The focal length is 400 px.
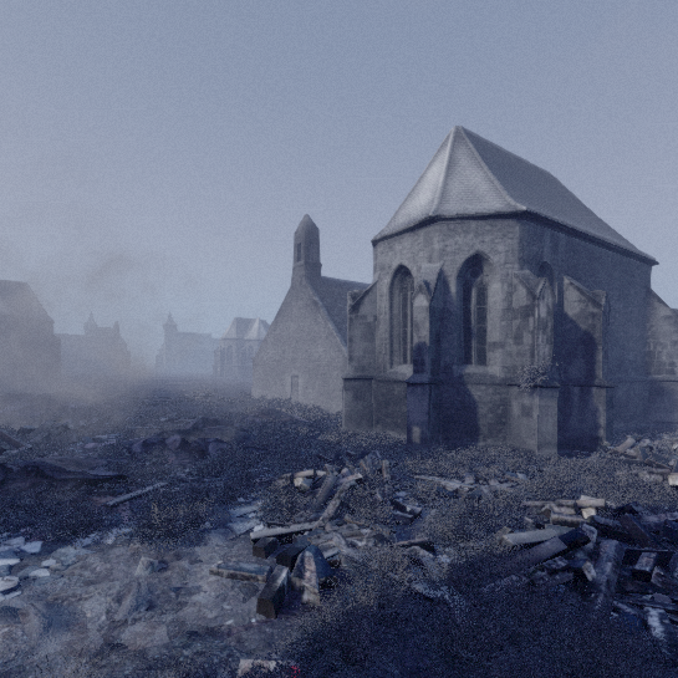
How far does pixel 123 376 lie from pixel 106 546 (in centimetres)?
7390

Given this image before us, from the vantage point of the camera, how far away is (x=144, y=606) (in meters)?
4.18

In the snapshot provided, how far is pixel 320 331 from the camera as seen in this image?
24403mm

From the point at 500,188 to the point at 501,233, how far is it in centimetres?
194

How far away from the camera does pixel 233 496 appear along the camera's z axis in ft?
24.8

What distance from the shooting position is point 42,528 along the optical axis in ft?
18.1

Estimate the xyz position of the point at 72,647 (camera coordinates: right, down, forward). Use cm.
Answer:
(-253, 293, 350)

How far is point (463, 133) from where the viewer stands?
632 inches

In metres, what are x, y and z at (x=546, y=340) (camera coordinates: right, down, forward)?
(5.94, 0.06, 11.76)

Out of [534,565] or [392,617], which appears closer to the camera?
[392,617]

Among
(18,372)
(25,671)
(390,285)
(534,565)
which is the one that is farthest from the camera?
(18,372)

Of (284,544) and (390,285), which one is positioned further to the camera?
(390,285)

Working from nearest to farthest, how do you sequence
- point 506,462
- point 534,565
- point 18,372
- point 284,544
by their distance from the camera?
point 534,565
point 284,544
point 506,462
point 18,372

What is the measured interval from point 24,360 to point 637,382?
57383 mm

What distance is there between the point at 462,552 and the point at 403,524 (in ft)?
6.19

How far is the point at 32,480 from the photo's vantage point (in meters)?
6.97

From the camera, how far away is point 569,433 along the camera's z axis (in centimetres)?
1374

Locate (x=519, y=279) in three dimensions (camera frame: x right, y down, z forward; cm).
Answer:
(550, -180, 1262)

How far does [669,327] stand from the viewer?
18.1 meters

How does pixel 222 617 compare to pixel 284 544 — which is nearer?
pixel 222 617

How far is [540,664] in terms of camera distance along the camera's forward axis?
3.23 meters

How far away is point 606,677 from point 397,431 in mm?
10845

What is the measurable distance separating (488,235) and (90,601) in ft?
43.2
